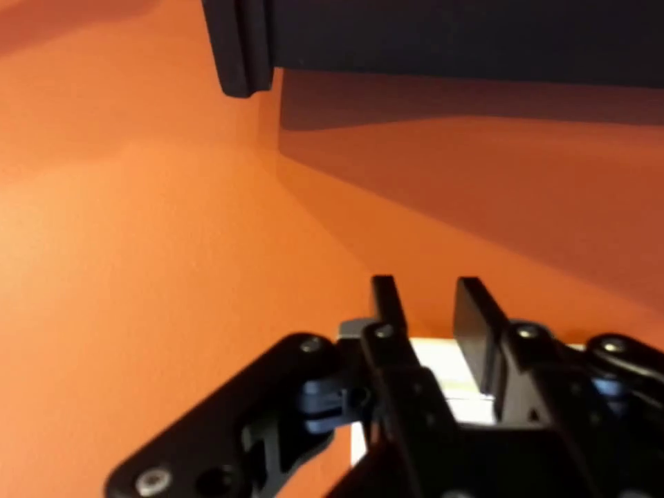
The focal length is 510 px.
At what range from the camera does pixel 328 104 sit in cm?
28.3

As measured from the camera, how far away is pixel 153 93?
281 millimetres

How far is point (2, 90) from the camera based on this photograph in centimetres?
27.8

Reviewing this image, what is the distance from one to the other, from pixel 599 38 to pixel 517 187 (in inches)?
3.01

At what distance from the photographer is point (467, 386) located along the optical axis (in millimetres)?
219

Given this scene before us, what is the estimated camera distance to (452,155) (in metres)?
0.272

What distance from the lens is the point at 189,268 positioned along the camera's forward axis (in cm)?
24.1

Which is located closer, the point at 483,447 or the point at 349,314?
the point at 483,447

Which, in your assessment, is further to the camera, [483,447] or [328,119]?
[328,119]

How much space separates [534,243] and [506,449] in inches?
7.12

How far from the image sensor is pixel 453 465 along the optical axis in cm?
7.5

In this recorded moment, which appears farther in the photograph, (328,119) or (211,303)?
(328,119)

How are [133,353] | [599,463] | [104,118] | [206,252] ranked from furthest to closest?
[104,118], [206,252], [133,353], [599,463]

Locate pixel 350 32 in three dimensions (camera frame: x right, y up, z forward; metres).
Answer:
(0.008, 0.097, 0.228)

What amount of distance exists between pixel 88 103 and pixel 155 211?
80 millimetres

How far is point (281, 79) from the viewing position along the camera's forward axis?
0.289 metres

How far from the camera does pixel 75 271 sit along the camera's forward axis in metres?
0.238

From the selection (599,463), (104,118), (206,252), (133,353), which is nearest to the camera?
(599,463)

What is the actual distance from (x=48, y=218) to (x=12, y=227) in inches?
0.66

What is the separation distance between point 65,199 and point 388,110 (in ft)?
0.573

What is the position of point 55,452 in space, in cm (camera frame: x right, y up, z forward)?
(-11.3, -8.3, 20.7)

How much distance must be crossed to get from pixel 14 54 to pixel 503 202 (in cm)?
28.3

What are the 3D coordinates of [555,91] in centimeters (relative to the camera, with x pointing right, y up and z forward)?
(12.8, 9.0, 29.0)
